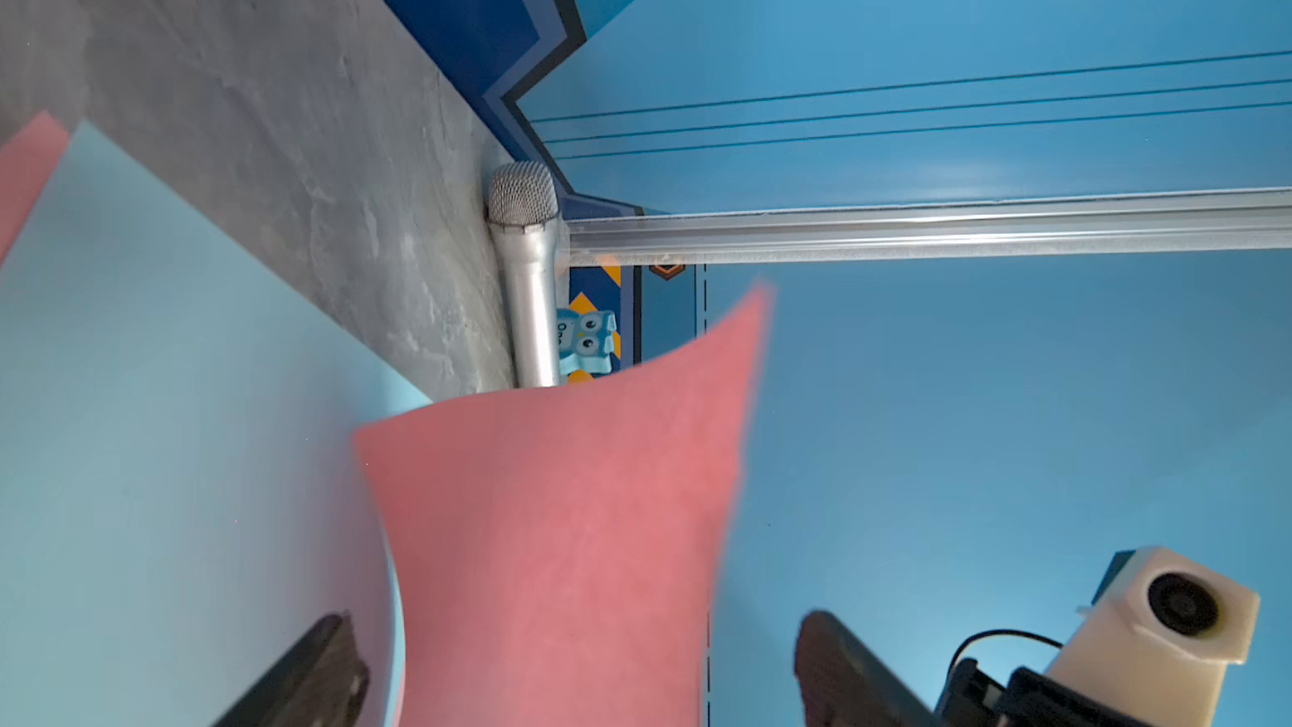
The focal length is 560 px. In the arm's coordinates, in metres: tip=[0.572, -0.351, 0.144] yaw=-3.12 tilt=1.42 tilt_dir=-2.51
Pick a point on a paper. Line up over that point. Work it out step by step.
Paper: pixel (119, 520)
Going straight down, the gripper lands at: (25, 601)
Offset right in the picture ≈ 0.018 m
Offset up in the picture ≈ 0.013 m
Picture right, in the arm's axes = (cos(yaw), sin(yaw)) = (cos(-3.12), sin(-3.12)) = (-1.000, -0.022)
Picture up, in the arm's axes = (-sin(yaw), cos(yaw)) = (0.022, -1.000)
Move = offset right × picture right + offset up × picture up = 0.018 × (-1.000, -0.022) + 0.013 × (0.022, -1.000) = (-0.018, -0.013) m
Target = tip + move = (0.572, -0.351) + (-0.018, -0.013) = (0.554, -0.364) m
Length of the move = √((-0.018)² + (-0.013)²) = 0.022 m
Lined up before moving (within 0.02 m)? 0.022 ≥ 0.02, so no
